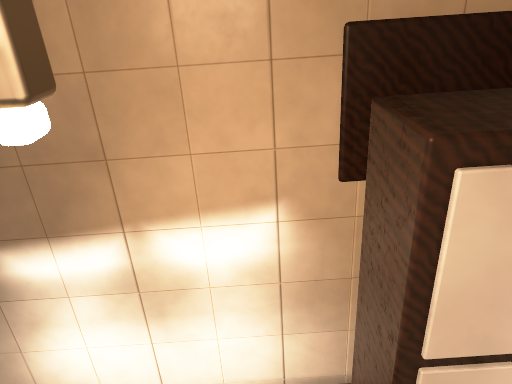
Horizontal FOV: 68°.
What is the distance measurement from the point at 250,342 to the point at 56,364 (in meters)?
0.917

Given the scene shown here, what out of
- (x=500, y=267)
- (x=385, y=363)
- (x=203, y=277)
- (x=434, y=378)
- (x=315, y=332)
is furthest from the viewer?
(x=315, y=332)

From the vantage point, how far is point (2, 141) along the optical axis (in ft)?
1.244

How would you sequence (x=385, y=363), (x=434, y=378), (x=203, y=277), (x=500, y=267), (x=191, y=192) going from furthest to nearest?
(x=203, y=277) > (x=191, y=192) > (x=385, y=363) > (x=434, y=378) > (x=500, y=267)

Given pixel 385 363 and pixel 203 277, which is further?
pixel 203 277

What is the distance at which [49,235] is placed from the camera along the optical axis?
4.806ft

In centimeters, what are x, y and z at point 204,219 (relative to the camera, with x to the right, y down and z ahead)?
(-19.8, 10.6, 145.4)

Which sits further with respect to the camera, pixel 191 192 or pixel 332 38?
pixel 191 192

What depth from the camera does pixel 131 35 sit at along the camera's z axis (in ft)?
3.816

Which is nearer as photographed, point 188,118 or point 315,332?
point 188,118

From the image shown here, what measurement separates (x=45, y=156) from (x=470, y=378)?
5.110 feet

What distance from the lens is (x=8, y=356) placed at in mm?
1739

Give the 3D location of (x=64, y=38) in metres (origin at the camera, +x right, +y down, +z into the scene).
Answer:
(-0.588, -0.472, 1.161)

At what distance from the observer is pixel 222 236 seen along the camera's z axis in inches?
58.68

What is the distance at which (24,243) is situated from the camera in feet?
4.847

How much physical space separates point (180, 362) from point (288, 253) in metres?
0.785

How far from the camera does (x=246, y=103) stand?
1265 mm

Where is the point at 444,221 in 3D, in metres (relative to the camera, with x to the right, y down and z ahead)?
(0.456, 0.071, 0.914)

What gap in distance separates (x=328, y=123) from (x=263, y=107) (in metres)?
0.232

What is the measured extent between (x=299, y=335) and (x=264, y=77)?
1.163 m

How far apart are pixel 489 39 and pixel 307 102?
0.596 m

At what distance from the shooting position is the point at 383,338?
1235mm

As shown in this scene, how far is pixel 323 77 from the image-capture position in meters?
1.235
